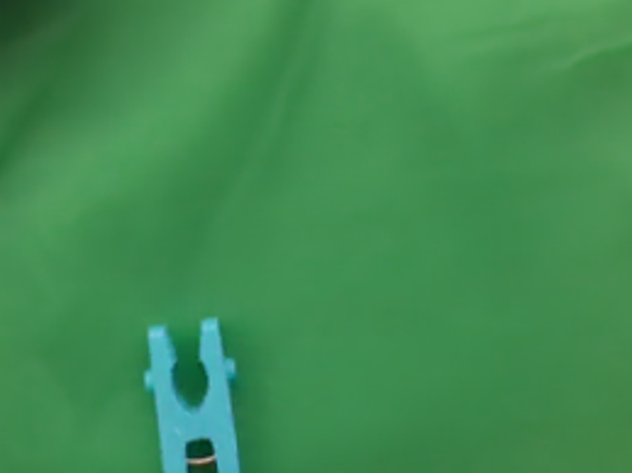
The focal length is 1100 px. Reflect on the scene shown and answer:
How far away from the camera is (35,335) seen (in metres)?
0.260

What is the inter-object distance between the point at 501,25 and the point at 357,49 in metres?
0.035

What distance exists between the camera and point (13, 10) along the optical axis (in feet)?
0.852

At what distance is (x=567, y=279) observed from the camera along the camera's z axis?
0.890 ft

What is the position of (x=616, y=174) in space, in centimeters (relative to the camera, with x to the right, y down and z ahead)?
(7.2, -1.5, 27.3)

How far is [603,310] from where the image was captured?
10.70 inches

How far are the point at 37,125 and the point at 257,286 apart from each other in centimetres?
6.6

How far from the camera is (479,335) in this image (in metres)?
0.269

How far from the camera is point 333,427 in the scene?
266 millimetres

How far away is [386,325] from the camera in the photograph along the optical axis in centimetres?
26.8

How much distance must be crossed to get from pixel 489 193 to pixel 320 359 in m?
0.057

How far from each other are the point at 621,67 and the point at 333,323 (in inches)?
3.66

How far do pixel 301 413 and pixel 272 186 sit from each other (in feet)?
0.180

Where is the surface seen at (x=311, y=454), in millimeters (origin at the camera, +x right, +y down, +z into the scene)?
(-1, 52, 266)

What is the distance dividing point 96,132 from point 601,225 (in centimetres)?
12.4

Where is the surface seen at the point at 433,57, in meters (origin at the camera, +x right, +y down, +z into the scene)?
(0.028, -0.043, 0.269)

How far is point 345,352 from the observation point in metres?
0.267

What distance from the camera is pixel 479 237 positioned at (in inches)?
10.62
